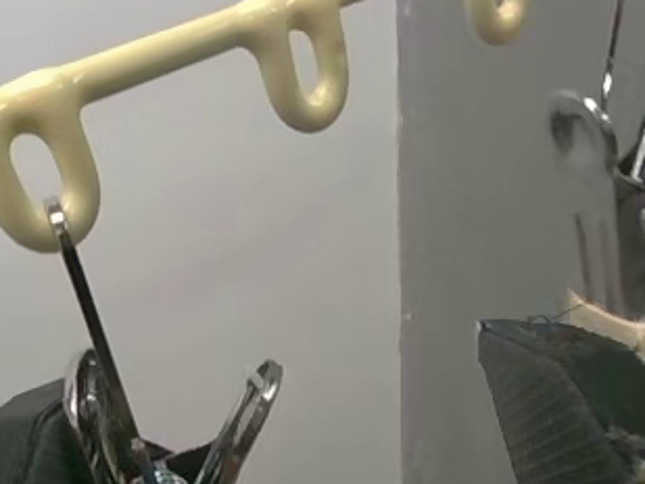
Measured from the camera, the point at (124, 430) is 9.2 centimeters away.
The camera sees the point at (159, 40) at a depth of 11.4 centimeters.
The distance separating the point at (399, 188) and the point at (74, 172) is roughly 87.4 centimeters.
